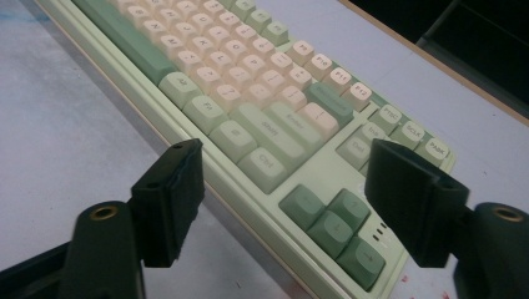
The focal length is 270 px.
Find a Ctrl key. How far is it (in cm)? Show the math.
Location: (261, 166)
Endpoints: (249, 155), (278, 184)
Apparent span = sqrt((278 - 249)^2 + (184 - 155)^2) = 41 px
Real span: about 2.1 cm
Depth = focal length * real span / apparent span = 270 * 2.1 / 41 = 13.8 cm
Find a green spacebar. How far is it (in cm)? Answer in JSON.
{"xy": [147, 57], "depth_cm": 16.5}
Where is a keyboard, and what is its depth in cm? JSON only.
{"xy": [232, 84], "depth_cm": 17.7}
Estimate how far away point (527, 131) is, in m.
0.337
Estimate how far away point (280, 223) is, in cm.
13.2
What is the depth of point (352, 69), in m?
0.298
